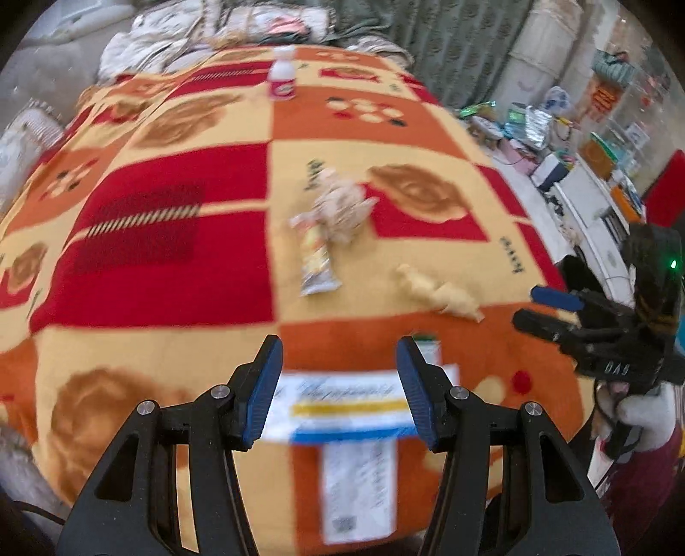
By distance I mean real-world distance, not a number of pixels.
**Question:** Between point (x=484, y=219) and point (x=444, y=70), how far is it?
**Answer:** 216.3 cm.

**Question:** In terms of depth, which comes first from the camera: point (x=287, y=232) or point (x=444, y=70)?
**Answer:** Point (x=287, y=232).

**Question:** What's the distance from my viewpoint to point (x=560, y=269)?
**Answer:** 33.1 cm.

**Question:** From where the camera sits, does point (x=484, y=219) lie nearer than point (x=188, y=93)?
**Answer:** Yes.

